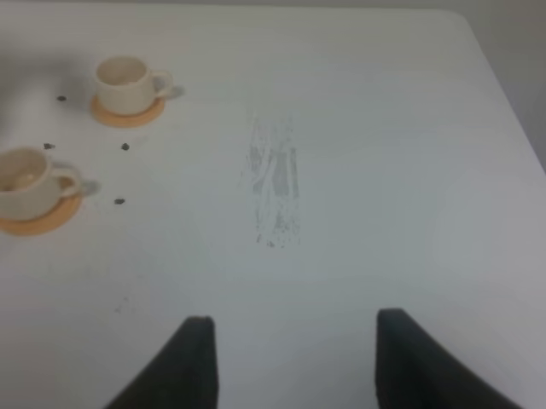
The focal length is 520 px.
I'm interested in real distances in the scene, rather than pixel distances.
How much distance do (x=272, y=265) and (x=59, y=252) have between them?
0.563 ft

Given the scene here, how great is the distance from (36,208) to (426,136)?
14.62 inches

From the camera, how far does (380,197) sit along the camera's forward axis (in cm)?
47.4

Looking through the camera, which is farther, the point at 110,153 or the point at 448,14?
the point at 448,14

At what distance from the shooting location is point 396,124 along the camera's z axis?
54.3cm

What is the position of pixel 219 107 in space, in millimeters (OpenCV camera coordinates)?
(-58, -103, 549)

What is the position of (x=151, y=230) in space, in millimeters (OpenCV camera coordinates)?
(-104, 21, 440)

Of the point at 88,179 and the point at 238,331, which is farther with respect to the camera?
the point at 88,179

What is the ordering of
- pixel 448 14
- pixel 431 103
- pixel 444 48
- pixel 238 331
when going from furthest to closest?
pixel 448 14 → pixel 444 48 → pixel 431 103 → pixel 238 331

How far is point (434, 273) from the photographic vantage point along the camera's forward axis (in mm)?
422

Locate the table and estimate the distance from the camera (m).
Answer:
(384, 170), 0.497 m

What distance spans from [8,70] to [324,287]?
16.81 inches

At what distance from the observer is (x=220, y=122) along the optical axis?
1.750 ft

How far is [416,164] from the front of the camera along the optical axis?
1.657 feet

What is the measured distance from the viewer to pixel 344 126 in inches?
21.15

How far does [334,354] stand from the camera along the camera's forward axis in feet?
1.223

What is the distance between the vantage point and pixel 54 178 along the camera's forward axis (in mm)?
429

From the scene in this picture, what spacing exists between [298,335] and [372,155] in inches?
8.23
